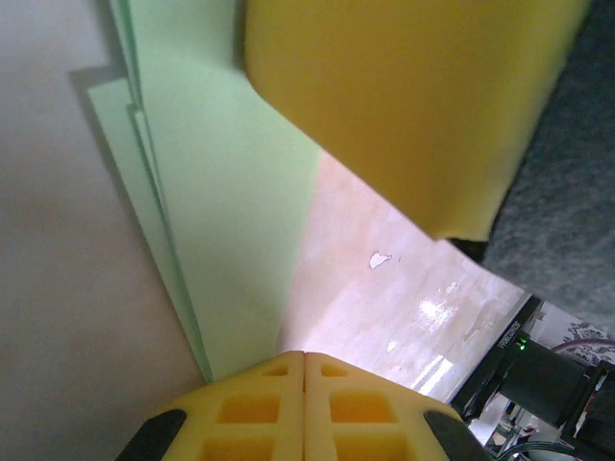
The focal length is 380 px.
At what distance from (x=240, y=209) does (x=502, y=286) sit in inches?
9.94

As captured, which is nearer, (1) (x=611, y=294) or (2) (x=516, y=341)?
(1) (x=611, y=294)

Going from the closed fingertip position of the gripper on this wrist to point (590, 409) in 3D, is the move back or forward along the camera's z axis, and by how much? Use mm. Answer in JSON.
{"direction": "forward", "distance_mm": 212}

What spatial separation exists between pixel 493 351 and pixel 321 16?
37.6 cm

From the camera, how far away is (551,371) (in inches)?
13.17

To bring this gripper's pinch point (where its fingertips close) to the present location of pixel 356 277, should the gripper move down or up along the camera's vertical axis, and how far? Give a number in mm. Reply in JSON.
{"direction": "up", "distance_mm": 22}

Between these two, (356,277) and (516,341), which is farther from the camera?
(516,341)

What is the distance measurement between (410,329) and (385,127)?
135 millimetres

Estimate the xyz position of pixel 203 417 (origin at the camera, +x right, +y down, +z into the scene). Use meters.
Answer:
(-0.016, 0.031, 0.063)

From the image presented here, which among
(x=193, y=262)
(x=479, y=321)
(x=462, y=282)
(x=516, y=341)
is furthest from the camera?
(x=516, y=341)

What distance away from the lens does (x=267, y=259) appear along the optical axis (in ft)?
0.248

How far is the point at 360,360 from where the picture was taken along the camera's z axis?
132 millimetres

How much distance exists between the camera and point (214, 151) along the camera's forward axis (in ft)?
0.186

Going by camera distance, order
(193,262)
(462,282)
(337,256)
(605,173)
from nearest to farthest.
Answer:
(605,173) < (193,262) < (337,256) < (462,282)

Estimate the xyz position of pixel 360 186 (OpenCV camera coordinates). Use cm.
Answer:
(1.4, -1.1, 9.0)

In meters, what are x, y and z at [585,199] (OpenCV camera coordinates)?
(0.027, -0.003, 0.035)

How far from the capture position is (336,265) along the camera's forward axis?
0.096 meters

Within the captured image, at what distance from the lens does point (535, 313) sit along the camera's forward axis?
1.333 ft

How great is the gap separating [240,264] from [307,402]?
0.028 meters

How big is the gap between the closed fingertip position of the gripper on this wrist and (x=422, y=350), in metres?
0.109

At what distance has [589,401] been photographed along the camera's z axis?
1.019 feet

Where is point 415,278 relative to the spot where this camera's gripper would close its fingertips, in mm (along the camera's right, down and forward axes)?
(41, -18, 45)

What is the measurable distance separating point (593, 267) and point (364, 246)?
0.214ft

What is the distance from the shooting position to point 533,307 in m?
0.390

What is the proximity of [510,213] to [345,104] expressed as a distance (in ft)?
0.067

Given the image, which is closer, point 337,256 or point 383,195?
point 383,195

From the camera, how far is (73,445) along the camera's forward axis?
61 mm
